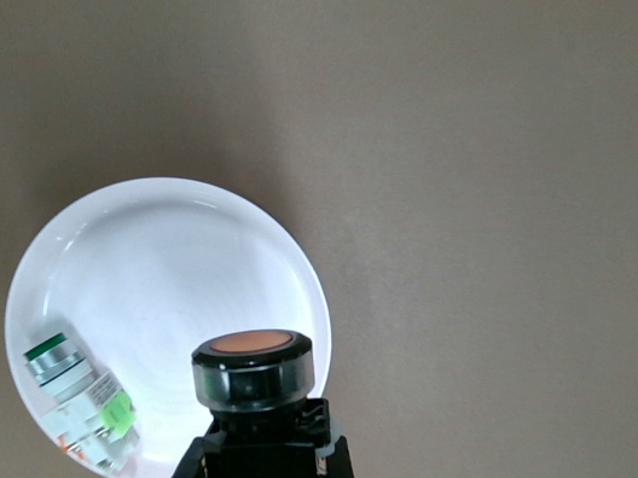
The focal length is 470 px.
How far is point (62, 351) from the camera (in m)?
0.26
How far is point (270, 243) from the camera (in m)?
0.27
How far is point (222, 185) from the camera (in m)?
0.27
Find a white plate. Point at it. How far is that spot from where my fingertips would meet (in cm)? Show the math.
Where the fingertips would meet: at (268, 461), depth: about 16.4 cm
White plate: at (155, 266), depth: about 27.2 cm
Forward = object depth - fingertip depth = 27.2 - 16.4 = 10.8 cm
Right of the fingertips: about -7.3 cm
Down from the fingertips: about -7.5 cm
Distance = sqrt(forward^2 + right^2 + down^2) = sqrt(10.8^2 + (-7.3)^2 + (-7.5)^2) = 15.0 cm
